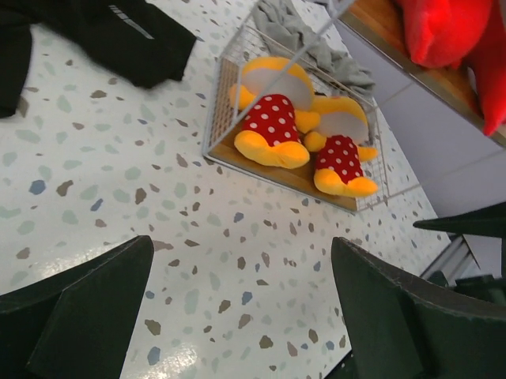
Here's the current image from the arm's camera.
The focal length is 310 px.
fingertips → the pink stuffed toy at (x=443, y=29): 21.4 cm
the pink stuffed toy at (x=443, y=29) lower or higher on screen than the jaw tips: higher
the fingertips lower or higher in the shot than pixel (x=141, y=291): higher
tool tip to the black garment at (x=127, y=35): 36.8 cm
